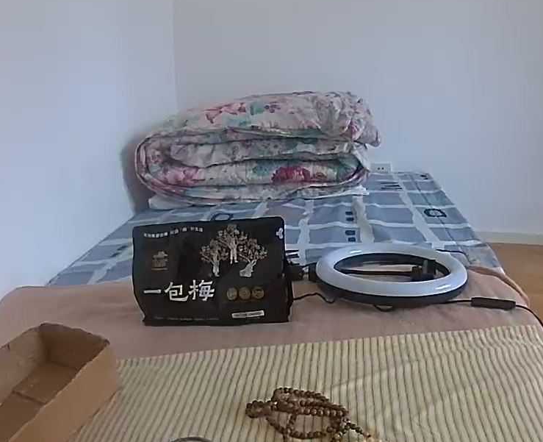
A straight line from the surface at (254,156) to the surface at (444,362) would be 3.3 ft long.
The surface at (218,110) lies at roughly 4.5 ft from the camera.
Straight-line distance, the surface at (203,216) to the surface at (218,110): 1.1 ft.
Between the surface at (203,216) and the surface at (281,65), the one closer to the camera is the surface at (203,216).
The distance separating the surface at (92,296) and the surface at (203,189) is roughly 2.2 ft.
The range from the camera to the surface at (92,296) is 2.7 ft.
